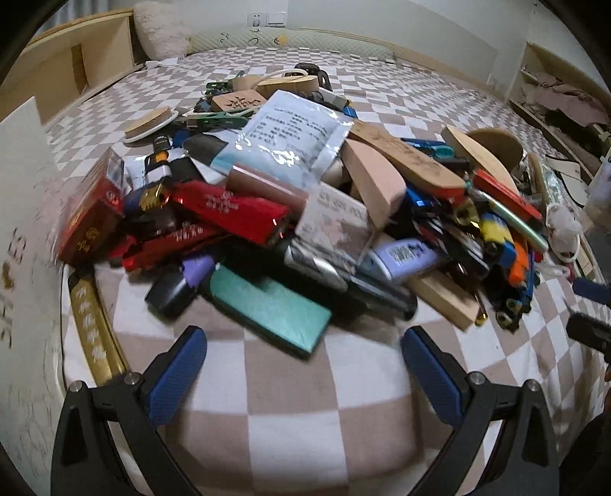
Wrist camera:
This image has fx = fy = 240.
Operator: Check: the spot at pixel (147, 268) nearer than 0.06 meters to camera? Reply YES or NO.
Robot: NO
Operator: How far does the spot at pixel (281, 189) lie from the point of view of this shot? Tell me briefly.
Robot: Looks like 0.119 meters.
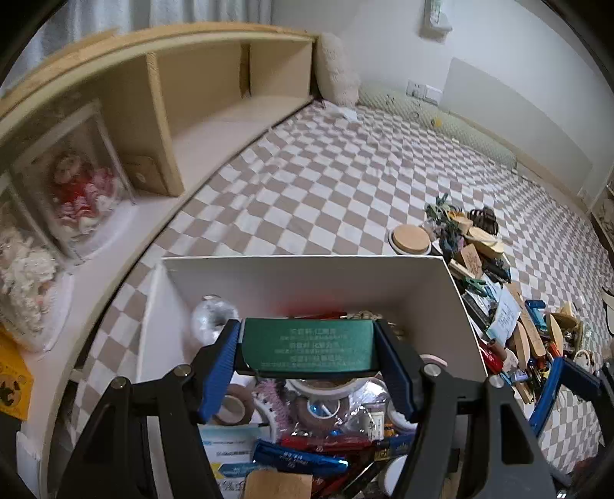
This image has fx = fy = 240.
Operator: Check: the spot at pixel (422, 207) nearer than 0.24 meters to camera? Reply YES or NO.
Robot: NO
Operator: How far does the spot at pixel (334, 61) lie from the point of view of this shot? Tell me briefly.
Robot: Looks like 0.605 meters.
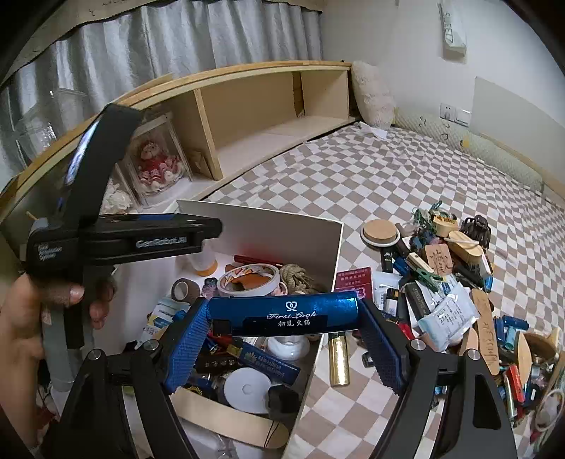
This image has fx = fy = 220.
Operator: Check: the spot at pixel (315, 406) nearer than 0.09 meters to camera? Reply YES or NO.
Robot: NO
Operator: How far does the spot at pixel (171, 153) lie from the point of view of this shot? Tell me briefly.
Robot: Looks like 0.487 meters.
